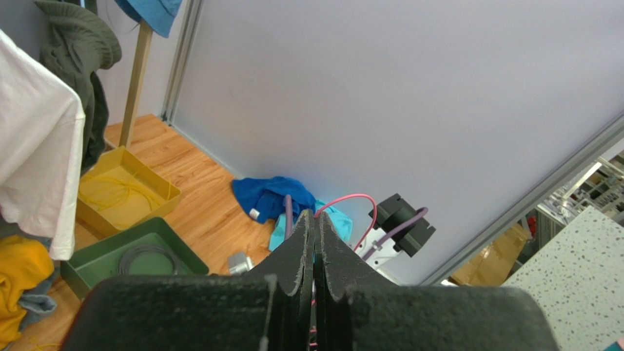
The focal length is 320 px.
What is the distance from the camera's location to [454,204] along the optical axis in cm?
83.6

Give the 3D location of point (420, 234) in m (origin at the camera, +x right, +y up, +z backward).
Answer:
(0.163, -0.088, -0.494)

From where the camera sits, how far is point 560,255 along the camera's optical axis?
2046mm

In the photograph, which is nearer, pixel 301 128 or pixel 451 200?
pixel 451 200

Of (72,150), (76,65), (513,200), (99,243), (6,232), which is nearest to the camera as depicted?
(72,150)

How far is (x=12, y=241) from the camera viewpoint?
1.605 ft

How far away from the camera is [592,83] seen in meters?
0.633

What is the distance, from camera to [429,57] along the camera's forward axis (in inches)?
28.60

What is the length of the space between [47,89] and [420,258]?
2.998 feet

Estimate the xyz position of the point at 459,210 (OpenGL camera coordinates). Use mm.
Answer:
(380, -84, -836)

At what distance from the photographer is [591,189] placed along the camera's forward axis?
252.8 cm

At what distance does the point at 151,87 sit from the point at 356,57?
2.085ft

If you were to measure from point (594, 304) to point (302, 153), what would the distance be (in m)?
2.317

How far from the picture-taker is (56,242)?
404mm

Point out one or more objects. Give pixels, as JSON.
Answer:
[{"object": "pink cable", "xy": [348, 196]}]

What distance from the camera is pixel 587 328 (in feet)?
6.819

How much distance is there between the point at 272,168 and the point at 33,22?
63.8 centimetres

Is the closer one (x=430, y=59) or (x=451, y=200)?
(x=430, y=59)
